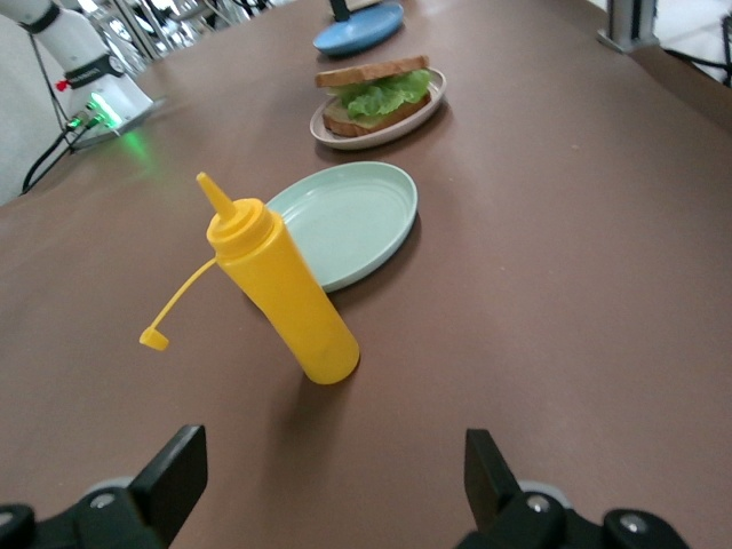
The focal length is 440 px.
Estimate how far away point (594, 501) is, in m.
0.227
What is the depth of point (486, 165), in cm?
46.8
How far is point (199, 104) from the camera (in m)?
1.008
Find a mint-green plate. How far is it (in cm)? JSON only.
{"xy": [349, 214], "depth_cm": 47.9}
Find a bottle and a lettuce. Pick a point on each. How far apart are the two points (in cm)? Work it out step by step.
Bottle: pixel (257, 254), depth ≈ 24.8 cm
Lettuce: pixel (382, 96), depth ≈ 57.6 cm
Difference across the image ≈ 23.7 cm
Depth difference = 57.6 − 24.8 = 32.8 cm
Distance = √(difference across the image² + depth difference²) = √(23.7² + 32.8²) = 40.5 cm
